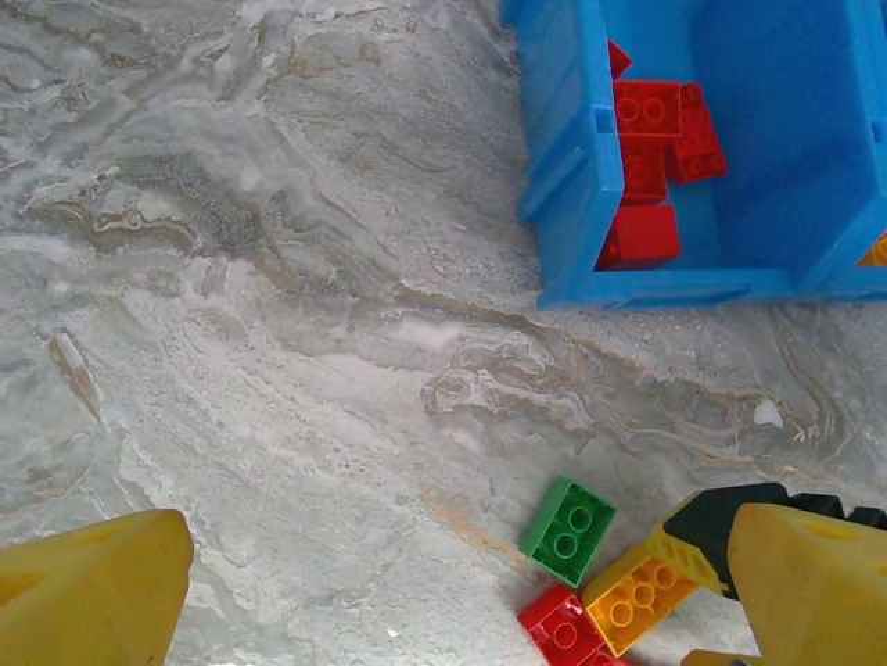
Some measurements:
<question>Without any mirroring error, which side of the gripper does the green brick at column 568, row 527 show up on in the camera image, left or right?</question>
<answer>right</answer>
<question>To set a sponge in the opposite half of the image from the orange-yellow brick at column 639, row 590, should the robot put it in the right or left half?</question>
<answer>left</answer>
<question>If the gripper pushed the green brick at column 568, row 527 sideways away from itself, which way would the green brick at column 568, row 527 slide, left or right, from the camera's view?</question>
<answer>right</answer>
